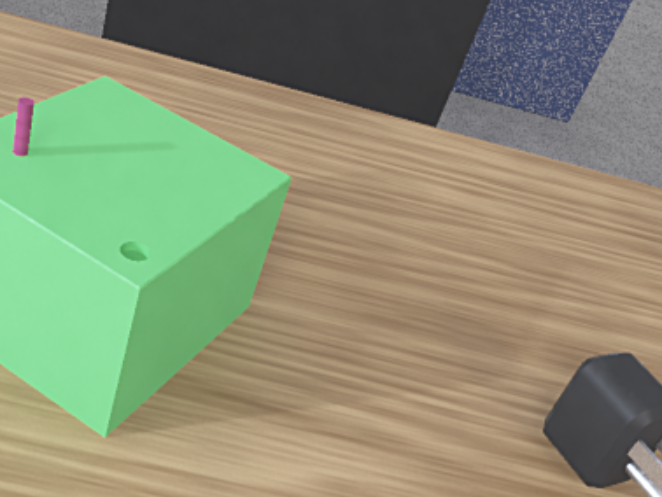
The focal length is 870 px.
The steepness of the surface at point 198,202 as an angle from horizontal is 0 deg.
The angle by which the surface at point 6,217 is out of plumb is 1 deg.
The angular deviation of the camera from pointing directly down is 56 deg.
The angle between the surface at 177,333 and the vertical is 0 deg.
